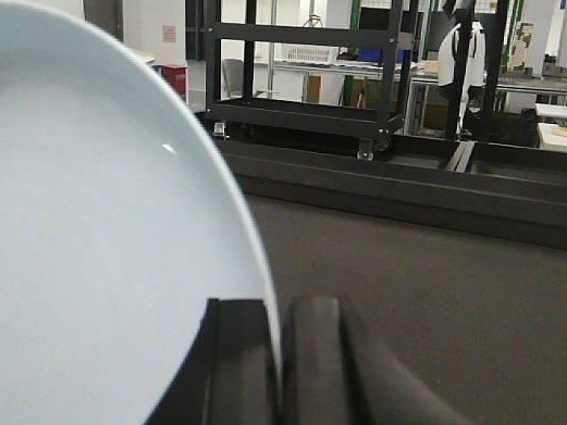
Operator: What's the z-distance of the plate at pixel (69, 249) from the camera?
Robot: 17.6 cm
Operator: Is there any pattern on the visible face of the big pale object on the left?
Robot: No, the part in view looks plain and smooth, with only a small shiny highlight or two.
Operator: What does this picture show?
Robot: A large, pale, round-edged object fills the left side close to the camera, above a dark flat surface, with dark gripper fingers at the bottom and black metal framing and a cluttered workspace behind.
